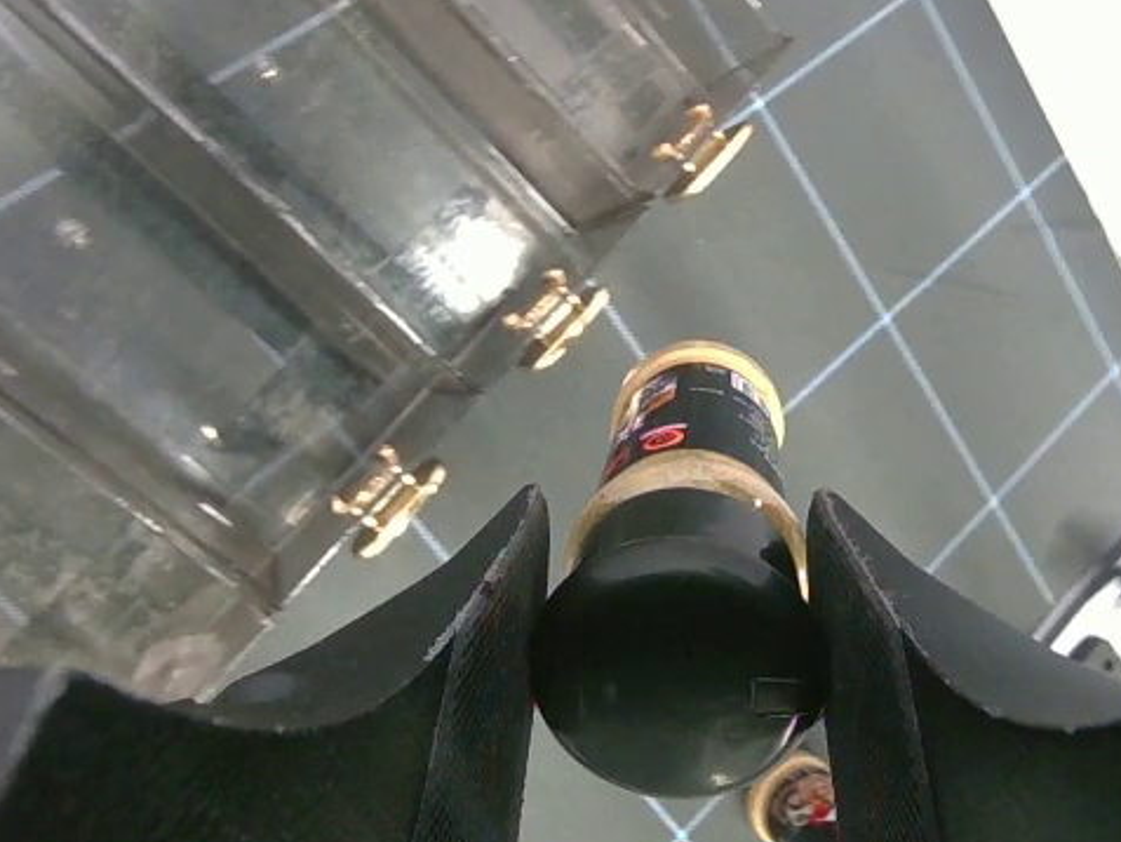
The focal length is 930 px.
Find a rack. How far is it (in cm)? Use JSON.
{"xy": [297, 179], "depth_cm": 30.3}
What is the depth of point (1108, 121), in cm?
46.5
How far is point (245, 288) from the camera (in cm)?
29.7
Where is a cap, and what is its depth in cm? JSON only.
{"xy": [678, 633], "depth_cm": 11.6}
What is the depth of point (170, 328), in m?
0.29
